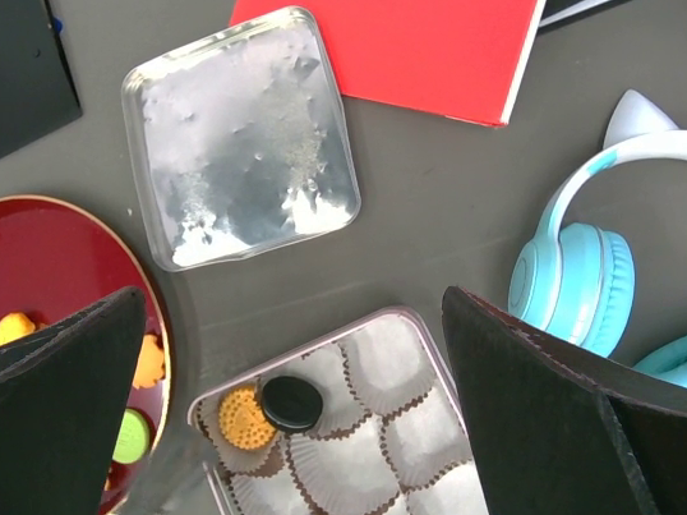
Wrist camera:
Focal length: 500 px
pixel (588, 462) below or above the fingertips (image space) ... below
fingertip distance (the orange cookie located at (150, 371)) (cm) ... 30.8
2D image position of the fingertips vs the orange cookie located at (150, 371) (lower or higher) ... higher
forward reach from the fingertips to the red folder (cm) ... 27.9
